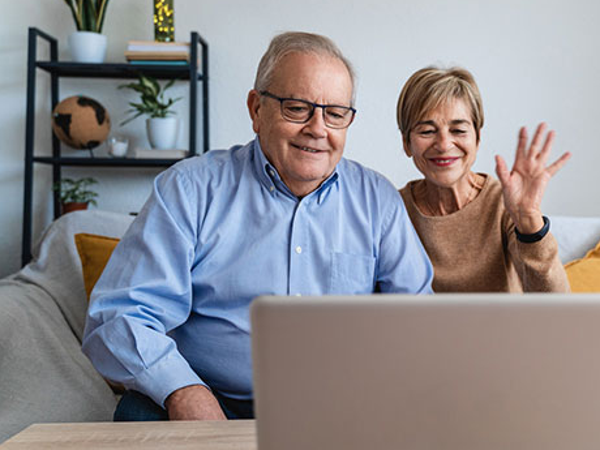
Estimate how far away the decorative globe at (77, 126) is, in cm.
242.8
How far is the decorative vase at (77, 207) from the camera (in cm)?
245.3
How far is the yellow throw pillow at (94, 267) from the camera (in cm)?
188.4
